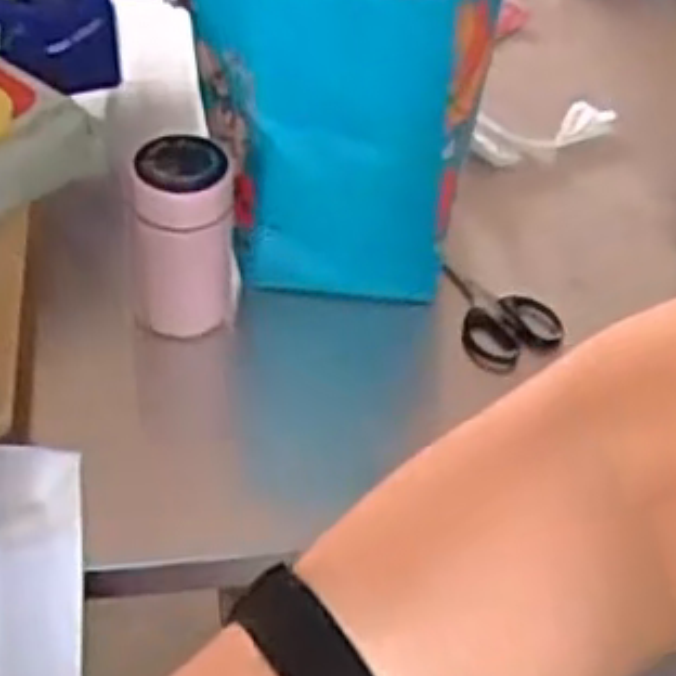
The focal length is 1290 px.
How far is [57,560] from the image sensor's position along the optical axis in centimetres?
67.3

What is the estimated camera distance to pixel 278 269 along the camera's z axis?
0.90 m

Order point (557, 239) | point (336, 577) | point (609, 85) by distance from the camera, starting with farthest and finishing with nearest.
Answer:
1. point (609, 85)
2. point (557, 239)
3. point (336, 577)

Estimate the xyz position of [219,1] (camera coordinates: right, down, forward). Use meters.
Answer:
(-0.073, -0.209, 0.783)

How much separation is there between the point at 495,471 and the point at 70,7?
664mm

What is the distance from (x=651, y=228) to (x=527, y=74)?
273 mm

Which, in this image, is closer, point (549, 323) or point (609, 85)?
point (549, 323)

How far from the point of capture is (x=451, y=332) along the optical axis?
3.006ft

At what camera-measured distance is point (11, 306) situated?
2.793ft

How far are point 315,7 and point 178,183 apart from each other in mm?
136

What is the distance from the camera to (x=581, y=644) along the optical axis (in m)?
0.36

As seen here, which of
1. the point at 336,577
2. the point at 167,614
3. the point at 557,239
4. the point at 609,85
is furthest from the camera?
the point at 609,85

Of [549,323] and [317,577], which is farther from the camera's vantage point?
[549,323]

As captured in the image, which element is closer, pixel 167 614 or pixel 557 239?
pixel 167 614

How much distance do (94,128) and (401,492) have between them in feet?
1.83

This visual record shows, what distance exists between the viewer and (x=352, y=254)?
88.2cm

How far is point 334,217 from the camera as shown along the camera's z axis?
0.86 m

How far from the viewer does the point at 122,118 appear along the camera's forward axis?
0.99 meters

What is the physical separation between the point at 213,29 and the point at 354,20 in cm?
11.5

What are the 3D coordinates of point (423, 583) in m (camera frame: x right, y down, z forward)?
(0.023, 0.066, 0.355)

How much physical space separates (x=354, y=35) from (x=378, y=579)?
0.46 m

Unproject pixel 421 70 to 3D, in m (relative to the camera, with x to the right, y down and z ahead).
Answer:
(0.051, -0.163, 0.771)

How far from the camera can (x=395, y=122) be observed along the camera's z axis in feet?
2.62
